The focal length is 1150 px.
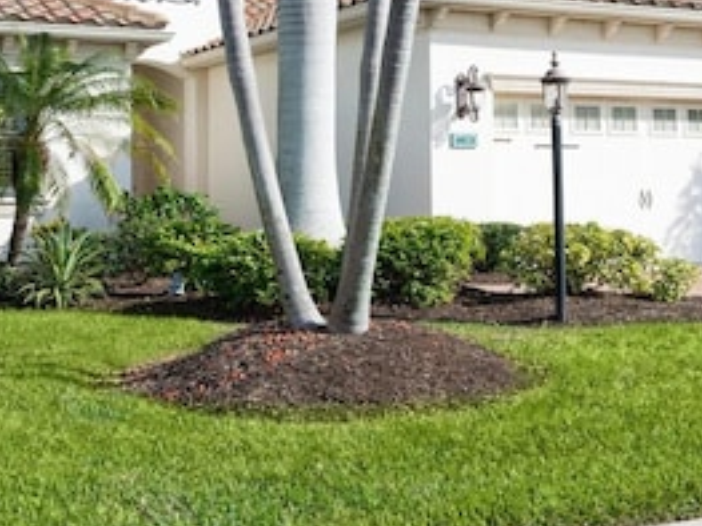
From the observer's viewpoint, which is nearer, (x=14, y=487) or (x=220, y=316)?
(x=14, y=487)

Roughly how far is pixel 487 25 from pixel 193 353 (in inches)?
335

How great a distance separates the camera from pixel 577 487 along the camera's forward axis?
5.57 m

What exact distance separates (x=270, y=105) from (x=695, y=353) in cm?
965

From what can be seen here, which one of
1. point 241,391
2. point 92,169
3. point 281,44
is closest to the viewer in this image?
point 241,391

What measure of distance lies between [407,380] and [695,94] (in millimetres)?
11500

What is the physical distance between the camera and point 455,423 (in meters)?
6.84

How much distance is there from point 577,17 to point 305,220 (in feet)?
20.8

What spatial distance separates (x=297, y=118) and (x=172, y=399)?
4.76 meters

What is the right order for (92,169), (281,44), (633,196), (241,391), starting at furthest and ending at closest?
(633,196), (92,169), (281,44), (241,391)

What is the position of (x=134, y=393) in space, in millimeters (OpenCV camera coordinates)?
(-1455, 871, 7790)

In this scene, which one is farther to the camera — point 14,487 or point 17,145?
point 17,145

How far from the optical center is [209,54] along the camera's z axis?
60.4ft

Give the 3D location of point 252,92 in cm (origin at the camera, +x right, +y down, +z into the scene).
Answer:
(-72, -124, 825)

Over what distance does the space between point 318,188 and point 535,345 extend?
11.4 feet

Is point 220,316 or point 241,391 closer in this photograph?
point 241,391

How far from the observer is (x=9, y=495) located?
211 inches

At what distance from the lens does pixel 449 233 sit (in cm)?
1181

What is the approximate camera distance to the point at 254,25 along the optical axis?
59.3 feet

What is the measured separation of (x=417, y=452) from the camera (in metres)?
6.17

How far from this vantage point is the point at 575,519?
526 cm

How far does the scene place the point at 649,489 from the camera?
5587 millimetres

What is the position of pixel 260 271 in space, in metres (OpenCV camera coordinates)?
(-0.91, 0.07, 11.50)
